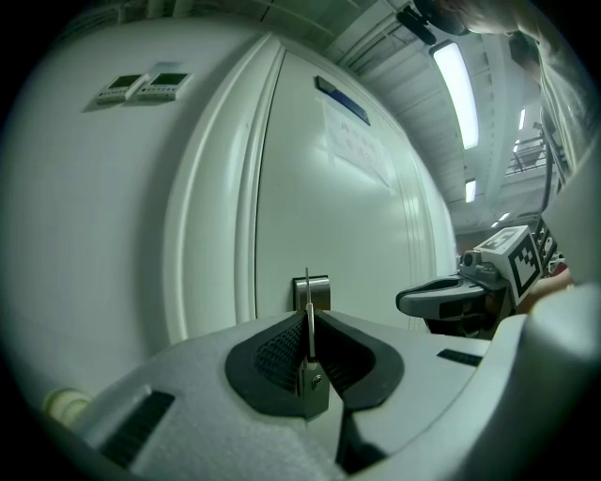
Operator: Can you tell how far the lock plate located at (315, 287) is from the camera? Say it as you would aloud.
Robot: Twenty-three centimetres
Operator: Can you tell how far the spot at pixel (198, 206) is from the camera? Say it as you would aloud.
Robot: Fourteen centimetres
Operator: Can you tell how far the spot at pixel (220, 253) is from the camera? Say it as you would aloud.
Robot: Sixteen centimetres
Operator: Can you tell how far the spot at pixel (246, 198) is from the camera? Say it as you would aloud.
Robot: Nineteen centimetres
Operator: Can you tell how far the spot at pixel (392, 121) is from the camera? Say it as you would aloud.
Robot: Seventy-six centimetres
